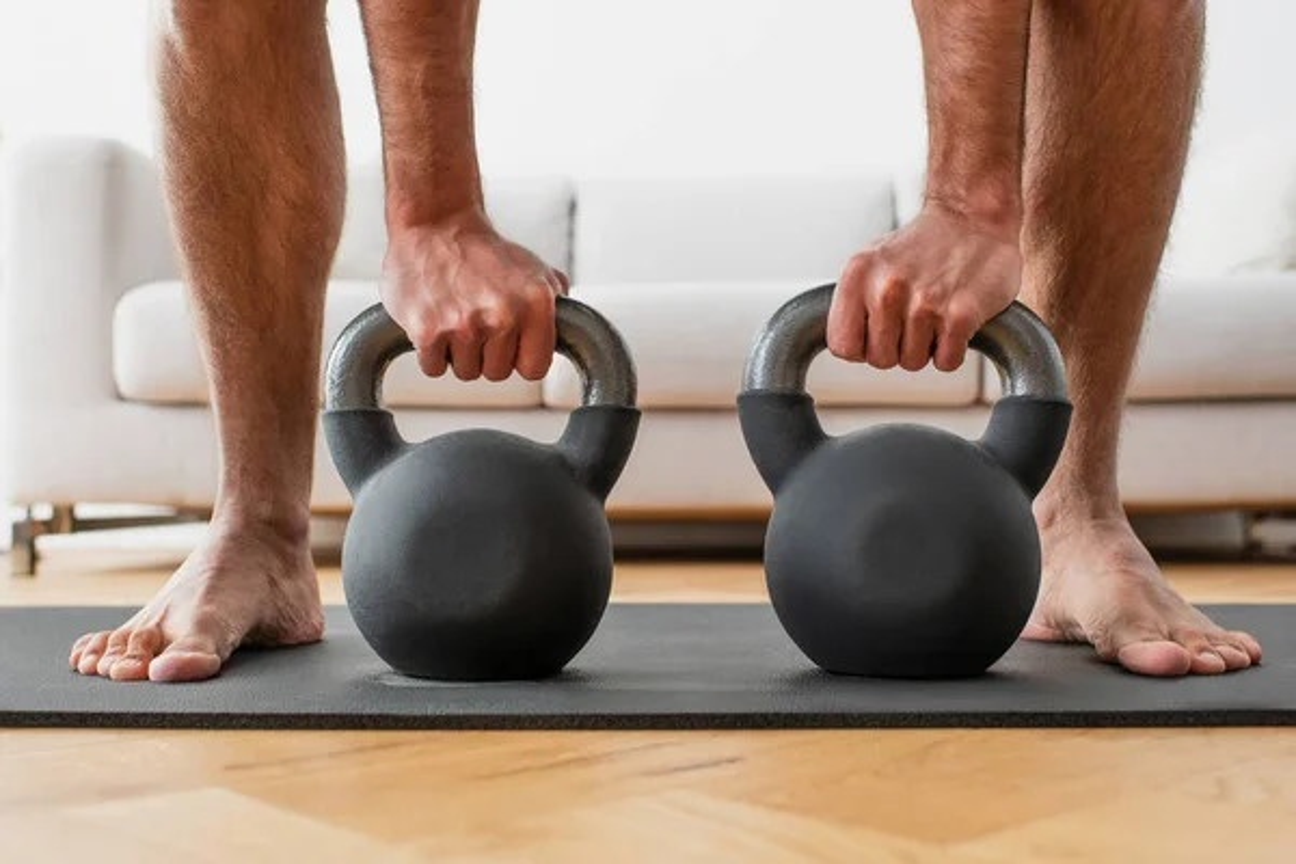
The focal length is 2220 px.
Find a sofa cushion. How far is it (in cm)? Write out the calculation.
Location: (182, 372)
Edge pixels: (113, 338), (536, 385)
Apparent size = √((536 − 113)² + (385 − 338)²) = 426 px
True size ≈ 57.3 cm
Distance = focal length × true size / apparent size = 2220 × 57.3 / 426 = 298.6 cm
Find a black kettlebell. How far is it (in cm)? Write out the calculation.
Location: (903, 506)
Edge pixels: (830, 286), (925, 675)
Apparent size = √((925 − 830)² + (675 − 286)²) = 400 px
True size ≈ 28.1 cm
Distance = focal length × true size / apparent size = 2220 × 28.1 / 400 = 156.0 cm
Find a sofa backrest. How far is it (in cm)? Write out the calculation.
Location: (724, 227)
Edge pixels: (577, 236), (893, 219)
Apparent size = √((893 − 577)² + (236 − 219)²) = 316 px
True size ≈ 54.0 cm
Distance = focal length × true size / apparent size = 2220 × 54.0 / 316 = 379.4 cm
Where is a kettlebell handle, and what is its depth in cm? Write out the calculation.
Location: (999, 340)
Edge pixels: (744, 383), (1068, 400)
Apparent size = √((1068 − 744)² + (400 − 383)²) = 324 px
True size ≈ 23.4 cm
Distance = focal length × true size / apparent size = 2220 × 23.4 / 324 = 160.3 cm
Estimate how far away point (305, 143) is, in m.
1.902
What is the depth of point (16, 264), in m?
3.047
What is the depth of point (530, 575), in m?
1.540
